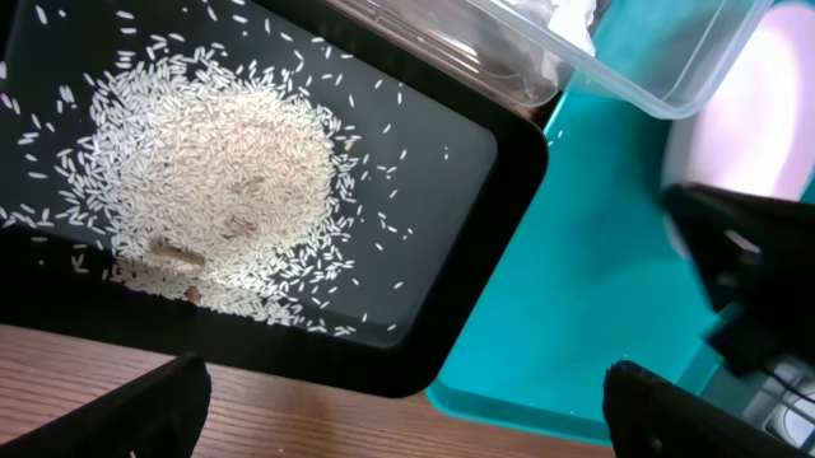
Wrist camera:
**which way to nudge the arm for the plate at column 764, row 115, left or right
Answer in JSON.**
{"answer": "right"}

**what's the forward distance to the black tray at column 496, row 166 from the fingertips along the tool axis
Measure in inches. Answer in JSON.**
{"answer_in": 7.4}

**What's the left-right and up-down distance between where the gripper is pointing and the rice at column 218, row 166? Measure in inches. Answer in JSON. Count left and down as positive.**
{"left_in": 4.0, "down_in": -0.2}

